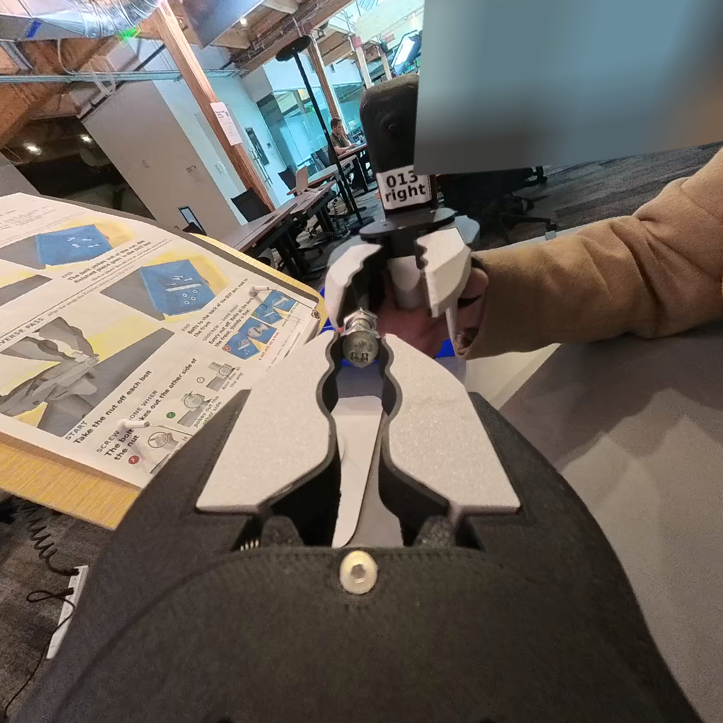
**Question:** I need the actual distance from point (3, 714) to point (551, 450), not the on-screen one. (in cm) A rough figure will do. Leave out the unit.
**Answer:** 210

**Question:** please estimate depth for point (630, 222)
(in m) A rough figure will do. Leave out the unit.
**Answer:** 0.33

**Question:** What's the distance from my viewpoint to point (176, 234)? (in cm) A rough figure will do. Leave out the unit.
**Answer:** 40

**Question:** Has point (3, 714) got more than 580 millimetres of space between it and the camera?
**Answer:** yes

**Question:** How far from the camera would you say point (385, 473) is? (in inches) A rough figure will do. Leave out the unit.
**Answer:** 3

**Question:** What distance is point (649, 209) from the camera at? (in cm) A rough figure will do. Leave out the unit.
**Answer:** 33

